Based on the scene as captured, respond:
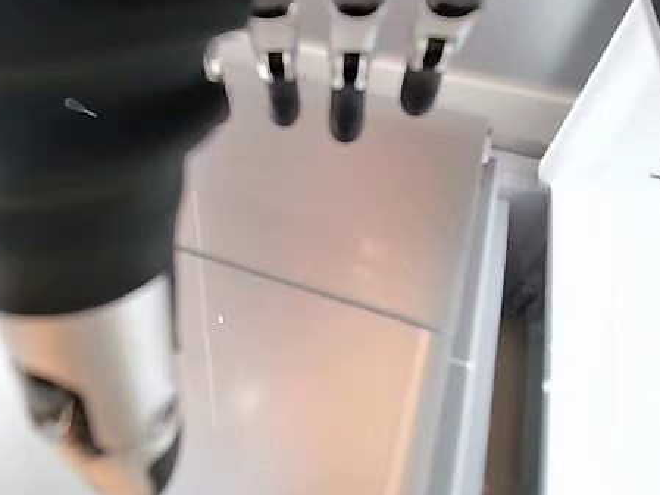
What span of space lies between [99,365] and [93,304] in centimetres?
1.6

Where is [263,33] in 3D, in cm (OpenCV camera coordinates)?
(-2.2, -7.0, 14.9)

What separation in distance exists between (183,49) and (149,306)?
46 millimetres

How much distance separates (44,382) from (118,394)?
1.3cm

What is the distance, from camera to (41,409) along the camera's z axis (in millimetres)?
90

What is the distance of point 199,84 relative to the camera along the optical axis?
0.201ft

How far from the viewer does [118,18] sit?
49 mm

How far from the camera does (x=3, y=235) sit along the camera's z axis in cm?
6.0

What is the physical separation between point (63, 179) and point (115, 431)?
0.062 metres

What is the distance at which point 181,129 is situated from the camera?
0.205 feet

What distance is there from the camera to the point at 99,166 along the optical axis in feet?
0.191

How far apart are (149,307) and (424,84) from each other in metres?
0.145

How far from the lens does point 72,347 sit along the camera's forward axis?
0.077 meters

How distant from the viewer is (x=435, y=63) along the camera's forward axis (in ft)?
0.571

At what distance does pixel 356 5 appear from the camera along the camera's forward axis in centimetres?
14.6

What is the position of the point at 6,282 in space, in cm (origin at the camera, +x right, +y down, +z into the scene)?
(-4.8, 0.5, 6.5)

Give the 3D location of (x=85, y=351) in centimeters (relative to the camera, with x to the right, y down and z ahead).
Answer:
(-4.3, 1.8, 7.9)
